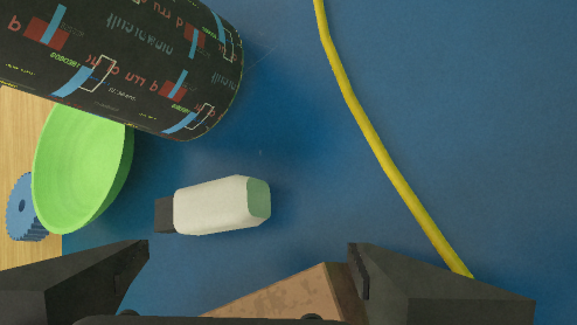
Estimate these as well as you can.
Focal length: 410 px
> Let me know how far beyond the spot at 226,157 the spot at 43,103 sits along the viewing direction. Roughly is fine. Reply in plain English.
By about 111 millimeters.
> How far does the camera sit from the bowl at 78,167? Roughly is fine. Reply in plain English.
243 millimeters from the camera.
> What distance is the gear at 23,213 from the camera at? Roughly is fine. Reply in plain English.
Looks like 250 millimeters.
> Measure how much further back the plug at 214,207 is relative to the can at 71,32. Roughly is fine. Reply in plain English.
The plug at 214,207 is farther by 34 millimeters.
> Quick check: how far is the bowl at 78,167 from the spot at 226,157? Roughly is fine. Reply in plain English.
That's roughly 116 millimeters.
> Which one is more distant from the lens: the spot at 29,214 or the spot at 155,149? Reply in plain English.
That would be the spot at 29,214.
